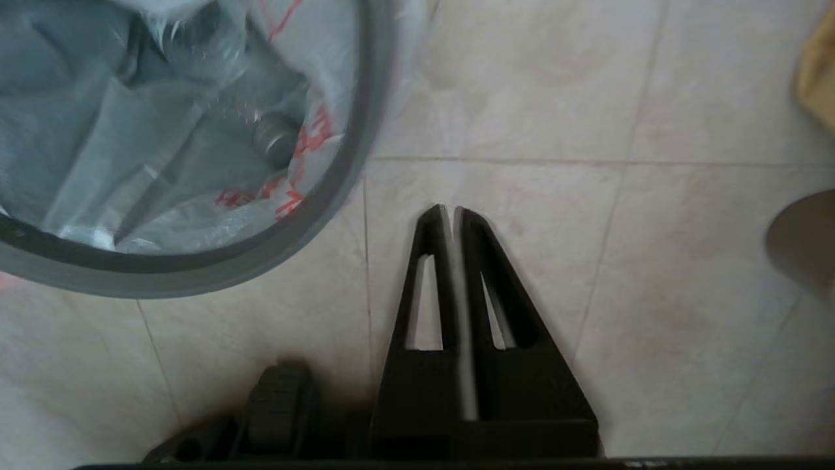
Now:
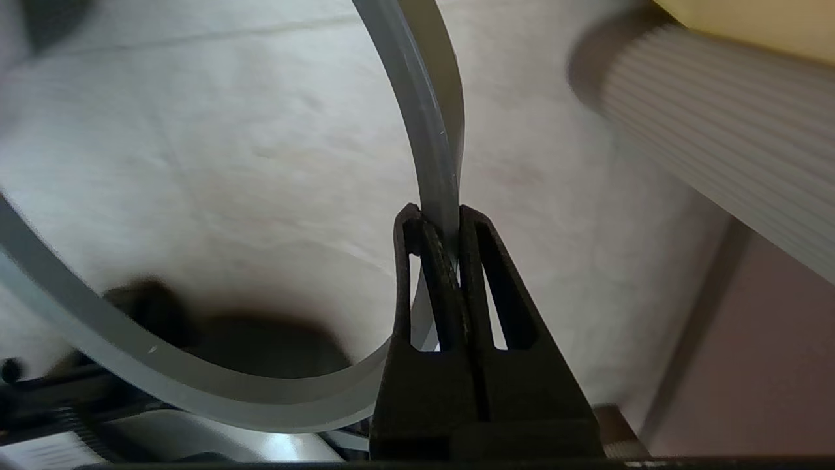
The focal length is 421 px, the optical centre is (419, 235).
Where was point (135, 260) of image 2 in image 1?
[292, 341]
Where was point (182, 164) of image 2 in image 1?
[374, 262]
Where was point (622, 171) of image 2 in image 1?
[792, 333]
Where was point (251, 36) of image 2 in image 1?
[483, 162]
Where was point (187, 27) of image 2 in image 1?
[429, 147]
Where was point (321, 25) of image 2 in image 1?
[551, 162]
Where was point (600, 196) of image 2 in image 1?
[762, 353]
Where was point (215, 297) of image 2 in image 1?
[352, 387]
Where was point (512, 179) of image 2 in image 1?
[679, 324]
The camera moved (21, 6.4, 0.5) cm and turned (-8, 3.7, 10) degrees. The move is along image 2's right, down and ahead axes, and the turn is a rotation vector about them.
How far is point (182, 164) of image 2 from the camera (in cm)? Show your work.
In image 1: (374, 262)
Lens distortion: small
Corrected for the turn = (374, 262) rotated by (8, -3.7, -10) degrees = (347, 213)
Parallax in x = 347 - 182 = 165 px
Pixels from centre = 347 - 419 = -72 px
Depth = (focal length * move right - pixels from centre * move ahead) / parallax = (421 * 21 - (-72) * 0.5) / 165 = (8841 - (-36)) / 165 = 8877 / 165 = 53.8 cm
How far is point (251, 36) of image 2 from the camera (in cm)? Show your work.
In image 1: (483, 162)
Lens distortion: small
Corrected for the turn = (483, 162) rotated by (8, -3.7, -10) degrees = (438, 92)
Parallax in x = 438 - 251 = 187 px
Pixels from centre = 438 - 419 = 19 px
Depth = (focal length * move right - pixels from centre * move ahead) / parallax = (421 * 21 - 19 * 0.5) / 187 = (8841 - 9.5) / 187 = 8831.5 / 187 = 47.2 cm
